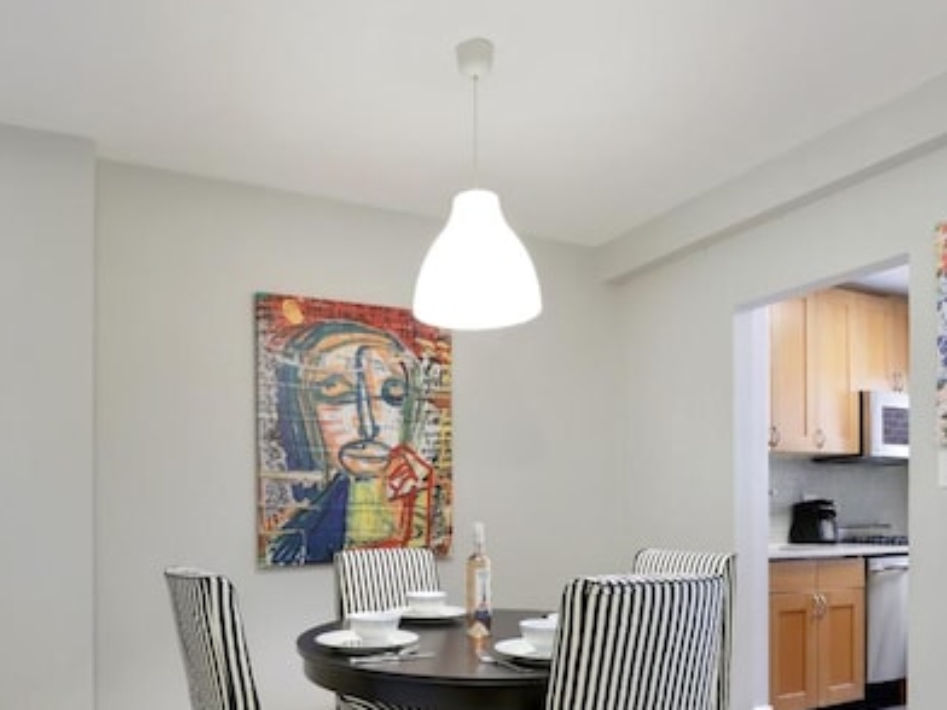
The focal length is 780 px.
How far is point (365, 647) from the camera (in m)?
2.043
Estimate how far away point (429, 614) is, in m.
2.514
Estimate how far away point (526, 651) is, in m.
1.927
